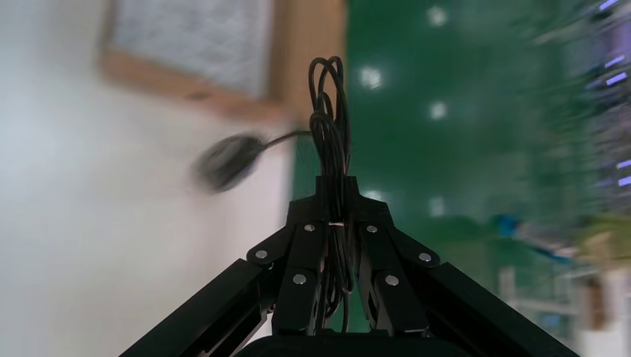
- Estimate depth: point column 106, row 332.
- I'd estimate 0.291 metres.
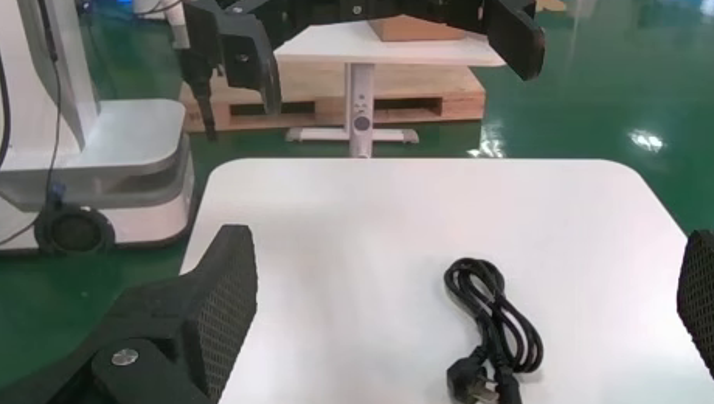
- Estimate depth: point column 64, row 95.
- I'd estimate 1.875 metres.
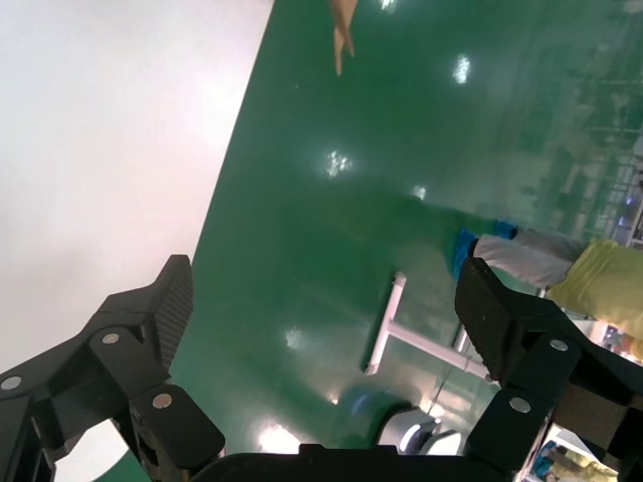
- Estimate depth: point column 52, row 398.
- I'd estimate 0.086 metres.
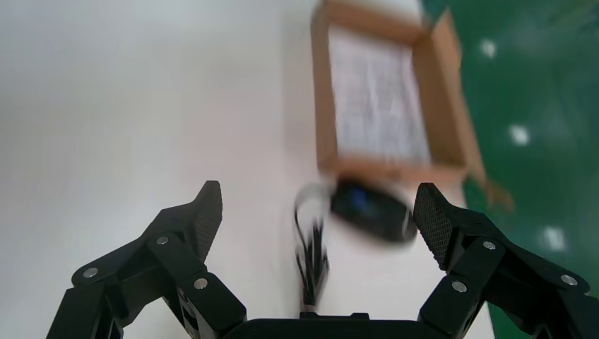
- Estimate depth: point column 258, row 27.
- I'd estimate 0.394 metres.
